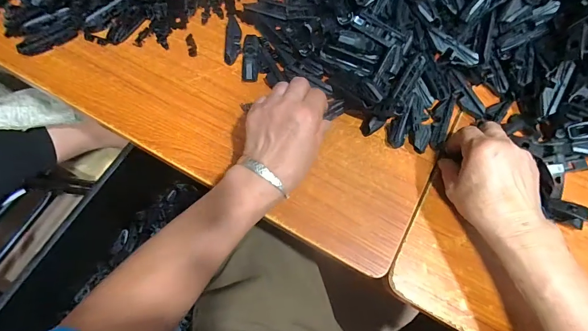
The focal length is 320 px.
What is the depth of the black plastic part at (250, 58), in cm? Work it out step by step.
Opposite edges: (250, 34), (250, 82)
Actual span ≈ 6.5 cm
Span in the image = 82 - 34 = 48 px
Depth = focal length · actual span / span in the image = 320 · 6.5 / 48 = 43.3 cm
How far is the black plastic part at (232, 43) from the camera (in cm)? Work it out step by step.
Opposite edges: (234, 15), (230, 65)
Actual span ≈ 7.0 cm
Span in the image = √((234 - 230)² + (65 - 15)²) = 50 px
Depth = focal length · actual span / span in the image = 320 · 7.0 / 50 = 44.8 cm
